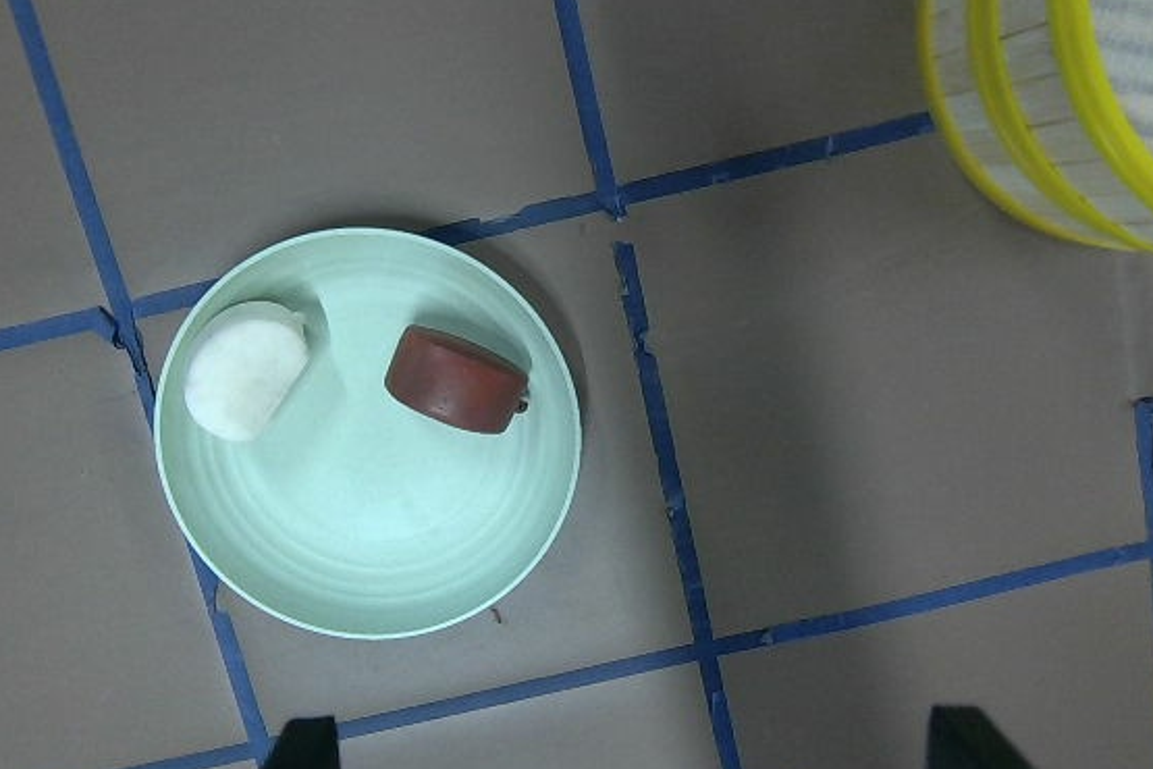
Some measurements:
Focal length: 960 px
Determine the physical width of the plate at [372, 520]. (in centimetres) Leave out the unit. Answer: 20
